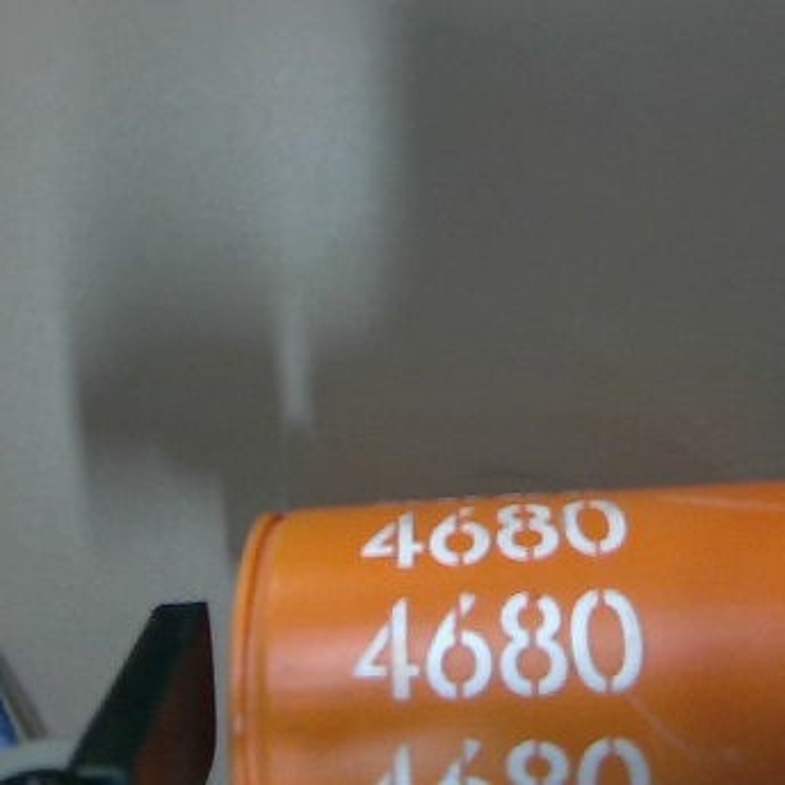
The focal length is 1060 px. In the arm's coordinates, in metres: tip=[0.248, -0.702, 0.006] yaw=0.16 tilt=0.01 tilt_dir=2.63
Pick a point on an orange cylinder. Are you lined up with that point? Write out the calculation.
Orange cylinder: pixel (551, 651)
Where the gripper would land: (526, 620)
Gap right in the image ≈ 0.002 m
Gap up in the image ≈ 0.013 m, after correcting for the viewing angle (in raw pixels, the point is below the landing spot)
Image right, in the arm's axes = (cos(yaw), sin(yaw)) = (cos(0.16), sin(0.16)) = (0.987, 0.159)
Image up, in the arm's axes = (-sin(yaw), cos(yaw)) = (-0.159, 0.987)
Move = gap right × image right + gap up × image up = 0.002 × (0.987, 0.159) + 0.013 × (-0.159, 0.987) = (0.000, 0.013) m
Goal = tip + move = (0.248, -0.702) + (0.000, 0.013) = (0.248, -0.689) m
Length of the move = √(0.000² + 0.013²) = 0.013 m
Lined up (within 0.02 m)? 0.013 < 0.02, so yes
